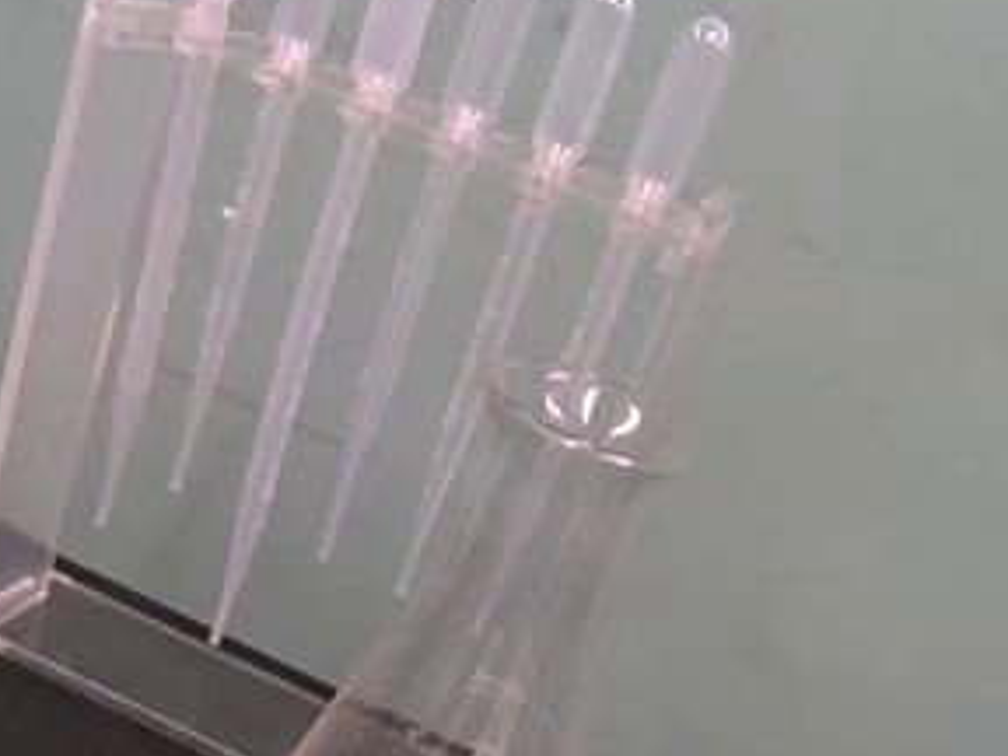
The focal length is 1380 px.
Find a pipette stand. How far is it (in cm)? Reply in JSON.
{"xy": [92, 600], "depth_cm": 42.7}
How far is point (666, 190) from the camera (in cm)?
31.9
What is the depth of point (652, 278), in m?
0.33
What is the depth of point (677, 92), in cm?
30.5
